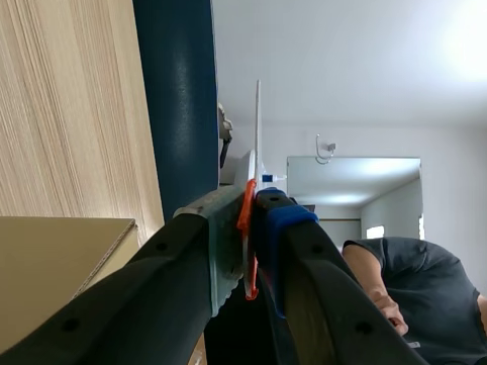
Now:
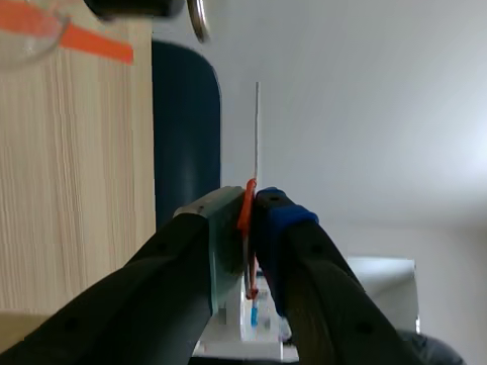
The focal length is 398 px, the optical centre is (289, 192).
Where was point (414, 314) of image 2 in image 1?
[418, 213]
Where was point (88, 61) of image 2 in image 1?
out of view
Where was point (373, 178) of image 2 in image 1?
[379, 75]
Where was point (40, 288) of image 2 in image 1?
[27, 192]
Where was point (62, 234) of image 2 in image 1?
[42, 134]
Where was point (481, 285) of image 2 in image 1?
[485, 182]
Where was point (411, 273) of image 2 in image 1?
[417, 172]
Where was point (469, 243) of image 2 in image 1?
[476, 141]
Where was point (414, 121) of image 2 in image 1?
[425, 8]
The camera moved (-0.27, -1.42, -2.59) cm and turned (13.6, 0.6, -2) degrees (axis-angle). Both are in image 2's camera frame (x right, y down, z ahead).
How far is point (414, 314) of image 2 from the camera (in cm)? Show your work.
Same point in image 1: (418, 213)
Lens distortion: small
With the camera's turn undone = (418, 213) rotated by (-13.6, -0.6, 2) degrees = (416, 315)
Shift in x = 416 - 414 = 2 px, too small to triangulate
Depth: about 254.5 cm
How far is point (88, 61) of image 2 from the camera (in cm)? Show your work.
Same point in image 1: out of view, so can't triangulate
Depth: about 34.7 cm
